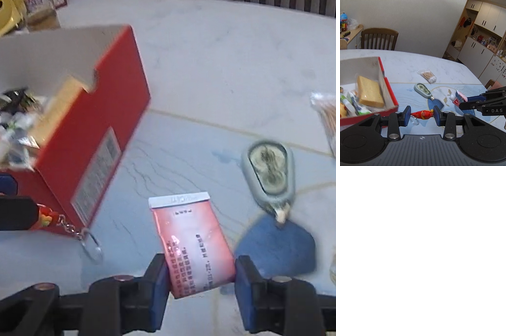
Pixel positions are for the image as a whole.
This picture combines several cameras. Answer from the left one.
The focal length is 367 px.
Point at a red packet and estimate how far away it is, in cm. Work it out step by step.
Pixel: (193, 240)
Endpoints: (163, 248), (222, 232)
Span in pixels = √((222 − 163)² + (248 − 232)²) = 61 px
Real span ≈ 2.5 cm
Depth = focal length × real span / span in pixels = 367 × 2.5 / 61 = 15.0 cm
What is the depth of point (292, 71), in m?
0.457
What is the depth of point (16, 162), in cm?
34.6
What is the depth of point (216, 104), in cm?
43.1
